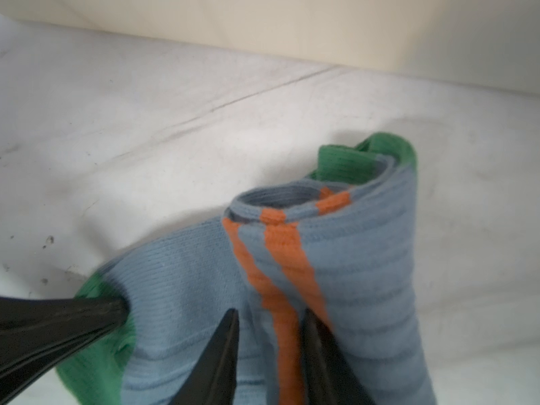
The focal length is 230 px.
Relative to the camera, is the spot at (239, 93) nearer than the spot at (30, 263)?
Answer:
Yes
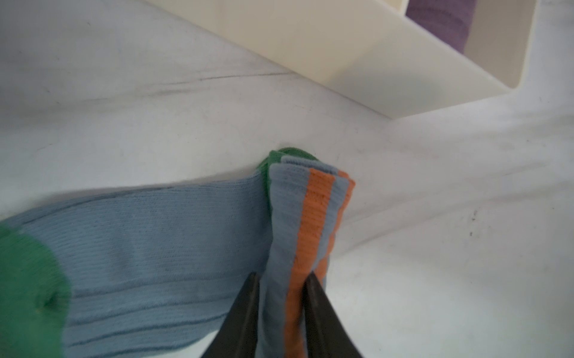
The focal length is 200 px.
Relative to the camera, is the spot at (306, 293) nearer than the spot at (345, 308)?
Answer:
Yes
